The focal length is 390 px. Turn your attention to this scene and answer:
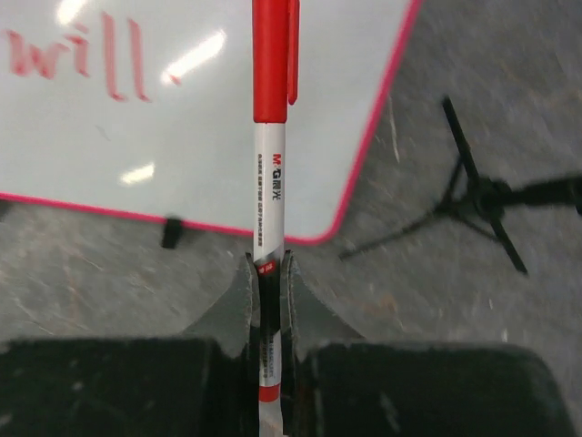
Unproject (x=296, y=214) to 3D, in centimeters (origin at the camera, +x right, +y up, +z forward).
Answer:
(0.4, 0.3, 31.5)

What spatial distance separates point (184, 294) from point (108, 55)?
7.65 inches

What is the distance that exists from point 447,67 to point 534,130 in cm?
11.1

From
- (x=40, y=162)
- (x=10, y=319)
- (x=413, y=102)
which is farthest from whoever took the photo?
(x=413, y=102)

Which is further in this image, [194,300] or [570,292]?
[570,292]

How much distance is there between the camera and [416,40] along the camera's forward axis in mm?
390

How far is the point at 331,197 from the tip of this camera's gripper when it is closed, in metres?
0.17

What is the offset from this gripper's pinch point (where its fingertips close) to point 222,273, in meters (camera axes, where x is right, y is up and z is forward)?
(-0.054, -0.031, 0.194)

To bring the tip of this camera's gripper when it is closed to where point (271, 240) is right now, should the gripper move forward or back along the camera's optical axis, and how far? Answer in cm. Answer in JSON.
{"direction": "back", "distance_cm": 2.5}

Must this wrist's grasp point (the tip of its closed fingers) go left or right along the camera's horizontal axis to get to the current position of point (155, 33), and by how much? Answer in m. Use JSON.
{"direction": "left", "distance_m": 0.075}

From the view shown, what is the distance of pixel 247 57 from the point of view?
0.801 feet

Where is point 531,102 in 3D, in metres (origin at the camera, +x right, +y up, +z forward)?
(0.246, 0.119, 0.408)

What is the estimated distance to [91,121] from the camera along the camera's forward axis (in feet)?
0.86

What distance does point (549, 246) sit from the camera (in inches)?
15.87

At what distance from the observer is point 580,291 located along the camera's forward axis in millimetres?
406

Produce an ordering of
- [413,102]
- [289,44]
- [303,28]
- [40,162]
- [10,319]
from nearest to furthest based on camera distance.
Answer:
1. [289,44]
2. [303,28]
3. [40,162]
4. [10,319]
5. [413,102]

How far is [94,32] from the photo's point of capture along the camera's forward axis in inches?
9.10

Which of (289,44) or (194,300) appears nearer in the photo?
(289,44)

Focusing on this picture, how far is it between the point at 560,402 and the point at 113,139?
289 mm

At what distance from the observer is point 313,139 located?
0.28m

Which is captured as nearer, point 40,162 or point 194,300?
point 40,162

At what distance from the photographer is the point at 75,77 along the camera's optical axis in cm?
24.6

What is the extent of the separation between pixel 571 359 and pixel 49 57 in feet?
1.71

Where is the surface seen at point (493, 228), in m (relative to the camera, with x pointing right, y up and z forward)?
(0.201, -0.011, 0.397)

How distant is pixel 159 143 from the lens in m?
0.27

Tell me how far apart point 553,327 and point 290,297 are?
1.345 feet

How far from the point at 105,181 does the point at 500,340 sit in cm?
38.6
